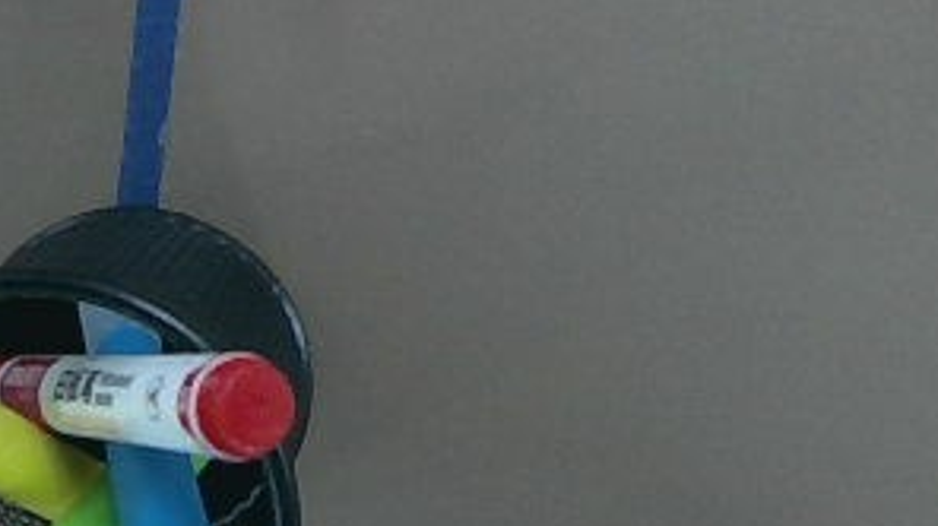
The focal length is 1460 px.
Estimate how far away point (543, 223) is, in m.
0.34
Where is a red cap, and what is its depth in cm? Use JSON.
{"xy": [245, 407], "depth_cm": 21.2}
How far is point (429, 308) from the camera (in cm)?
33.9
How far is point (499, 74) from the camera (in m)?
0.33
